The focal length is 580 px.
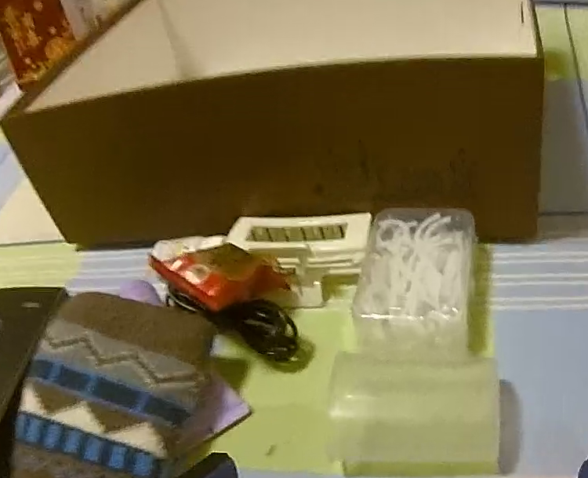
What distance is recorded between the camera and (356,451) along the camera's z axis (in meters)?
0.247

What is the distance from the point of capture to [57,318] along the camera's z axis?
29.9cm

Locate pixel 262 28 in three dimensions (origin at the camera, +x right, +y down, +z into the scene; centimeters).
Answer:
(-3.6, -20.0, 53.7)

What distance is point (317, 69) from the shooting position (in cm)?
28.4

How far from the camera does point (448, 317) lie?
273 mm

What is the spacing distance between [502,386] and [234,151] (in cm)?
19.4

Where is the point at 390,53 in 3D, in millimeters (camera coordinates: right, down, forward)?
(84, -173, 522)

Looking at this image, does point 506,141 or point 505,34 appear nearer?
point 506,141

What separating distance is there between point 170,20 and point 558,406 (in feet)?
1.629

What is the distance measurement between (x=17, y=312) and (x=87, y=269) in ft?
0.304

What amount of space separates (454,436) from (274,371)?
106mm

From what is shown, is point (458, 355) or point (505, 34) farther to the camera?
point (505, 34)

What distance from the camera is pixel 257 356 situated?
0.314 m

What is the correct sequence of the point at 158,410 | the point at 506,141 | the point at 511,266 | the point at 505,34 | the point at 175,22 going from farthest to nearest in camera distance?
1. the point at 175,22
2. the point at 505,34
3. the point at 511,266
4. the point at 506,141
5. the point at 158,410

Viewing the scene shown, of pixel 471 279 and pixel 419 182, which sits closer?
pixel 471 279

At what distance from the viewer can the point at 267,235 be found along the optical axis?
1.167ft

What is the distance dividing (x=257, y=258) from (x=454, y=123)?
124 mm

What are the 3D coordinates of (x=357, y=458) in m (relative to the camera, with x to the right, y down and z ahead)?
(0.027, 0.097, 0.248)

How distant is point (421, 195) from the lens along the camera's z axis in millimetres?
324

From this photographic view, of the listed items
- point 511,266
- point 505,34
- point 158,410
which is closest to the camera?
point 158,410

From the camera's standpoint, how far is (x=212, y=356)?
12.68 inches

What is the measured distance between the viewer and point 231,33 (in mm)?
548

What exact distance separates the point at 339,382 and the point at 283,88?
149 millimetres
